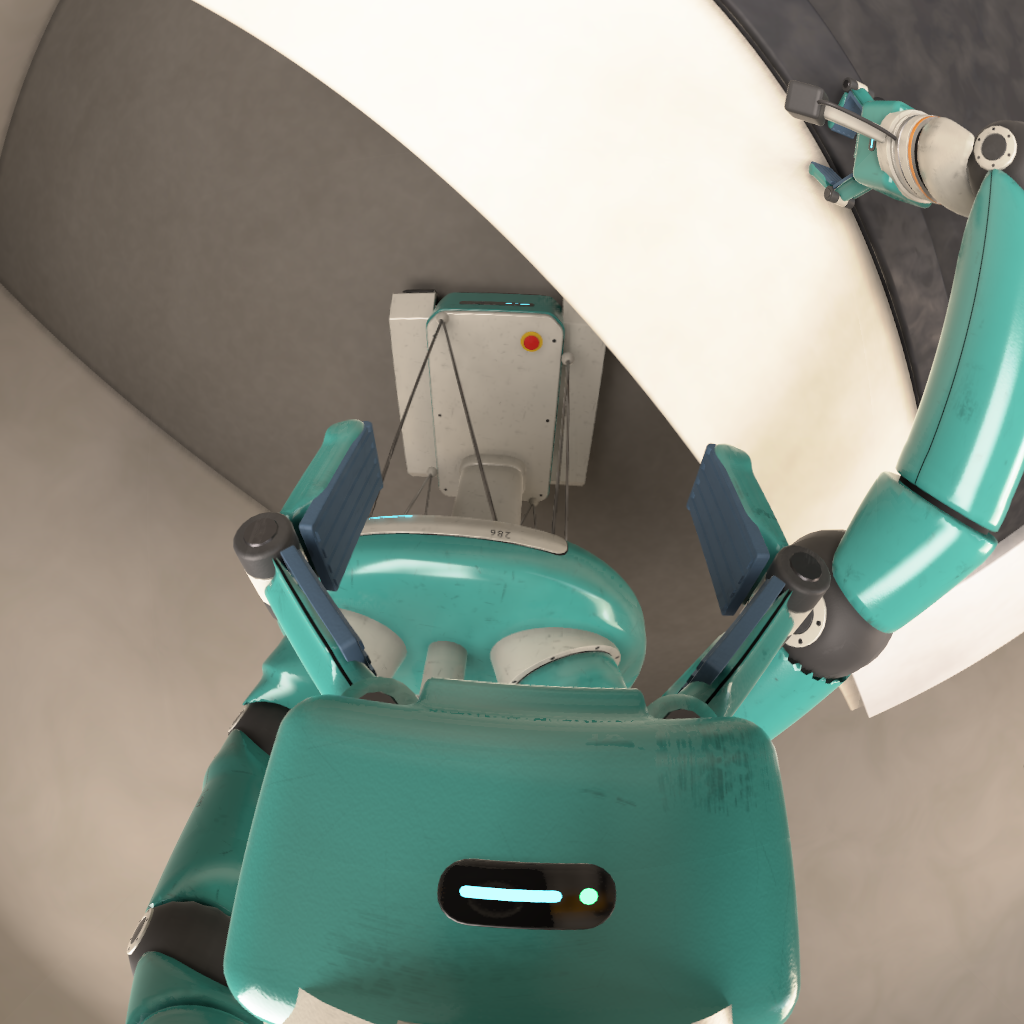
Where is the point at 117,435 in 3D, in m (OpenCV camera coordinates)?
(-1.424, -0.276, 1.238)

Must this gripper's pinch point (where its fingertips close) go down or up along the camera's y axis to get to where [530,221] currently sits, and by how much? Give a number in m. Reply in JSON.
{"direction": "up", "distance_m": 0.242}

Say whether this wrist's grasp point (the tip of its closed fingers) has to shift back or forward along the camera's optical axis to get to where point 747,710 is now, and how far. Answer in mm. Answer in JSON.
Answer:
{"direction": "forward", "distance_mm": 118}

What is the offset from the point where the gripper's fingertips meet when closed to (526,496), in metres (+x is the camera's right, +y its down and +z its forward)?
(0.031, -0.027, 1.110)

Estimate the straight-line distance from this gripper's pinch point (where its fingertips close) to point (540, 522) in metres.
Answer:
1.483

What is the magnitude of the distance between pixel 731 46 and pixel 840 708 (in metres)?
2.692

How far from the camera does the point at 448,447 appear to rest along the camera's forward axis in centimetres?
115.0

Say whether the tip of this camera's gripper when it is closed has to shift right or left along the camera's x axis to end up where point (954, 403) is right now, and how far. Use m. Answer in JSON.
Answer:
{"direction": "right", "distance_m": 0.199}

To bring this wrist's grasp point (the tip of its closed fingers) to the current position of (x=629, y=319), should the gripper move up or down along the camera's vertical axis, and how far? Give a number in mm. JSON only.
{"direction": "up", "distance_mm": 172}

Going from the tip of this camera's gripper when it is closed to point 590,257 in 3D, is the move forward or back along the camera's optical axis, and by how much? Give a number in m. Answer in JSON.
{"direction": "forward", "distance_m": 0.241}

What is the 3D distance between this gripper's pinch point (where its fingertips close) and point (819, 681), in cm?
22.5

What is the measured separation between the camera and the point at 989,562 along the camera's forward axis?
1.872 ft

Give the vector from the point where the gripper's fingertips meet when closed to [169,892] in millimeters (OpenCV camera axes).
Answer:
(-226, 258, 31)

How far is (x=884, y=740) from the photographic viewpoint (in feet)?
5.226

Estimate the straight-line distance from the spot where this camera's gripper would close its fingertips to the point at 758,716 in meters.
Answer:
0.239

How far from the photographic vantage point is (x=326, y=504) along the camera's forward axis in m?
0.103

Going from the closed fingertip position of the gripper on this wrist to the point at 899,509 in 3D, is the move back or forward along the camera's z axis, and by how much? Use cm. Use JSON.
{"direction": "forward", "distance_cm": 3.6}

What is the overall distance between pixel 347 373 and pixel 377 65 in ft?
3.486

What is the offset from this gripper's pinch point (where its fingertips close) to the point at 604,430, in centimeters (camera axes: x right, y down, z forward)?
(26.5, -22.6, 120.5)

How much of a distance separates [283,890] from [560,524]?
1592mm
